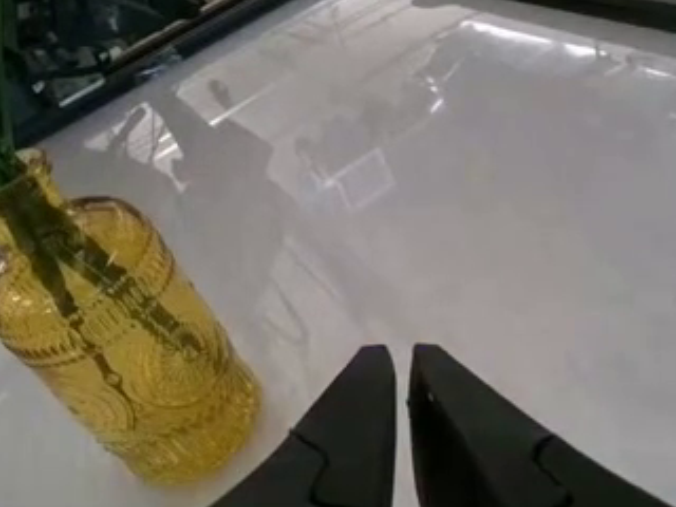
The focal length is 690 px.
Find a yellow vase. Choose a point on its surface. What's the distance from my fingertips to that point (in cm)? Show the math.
Where the fingertips would meet: pixel (405, 378), depth ≈ 10.9 cm
Yellow vase: pixel (98, 311), depth ≈ 21.6 cm
Forward = object depth - fingertip depth = 21.6 - 10.9 = 10.7 cm
Right of the fingertips ≈ -8.6 cm
Down from the fingertips ≈ -0.3 cm
Distance = √(forward² + right² + down²) = √(10.7² + (-8.6)² + (-0.3)²) = 13.7 cm
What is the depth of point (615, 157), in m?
0.302
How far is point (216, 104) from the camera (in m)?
0.542
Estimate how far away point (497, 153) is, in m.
0.339
